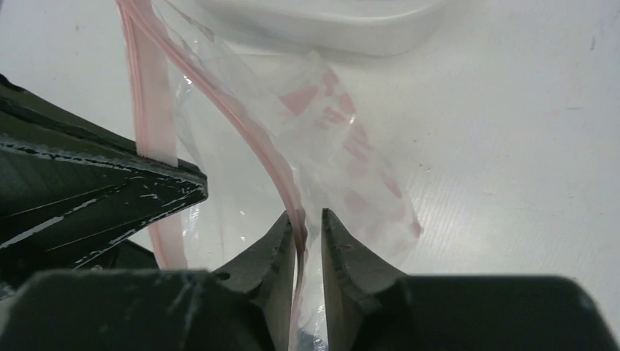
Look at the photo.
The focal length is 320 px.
Judging by eye, pixel (486, 147) is 343 mm from the camera.
The estimated depth of pixel (427, 103) from the camera is 357 mm.
Looking at pixel (440, 60) and pixel (348, 248), what sits nearer the lens is pixel (348, 248).
The estimated distance from pixel (486, 147) to pixel (427, 178) is 71 mm.
The estimated depth of pixel (419, 229) from the camera is 358 mm.
Between pixel (348, 248) and pixel (419, 229), the distance is 288 mm.
In camera coordinates, pixel (379, 148) has a depth of 368 mm.
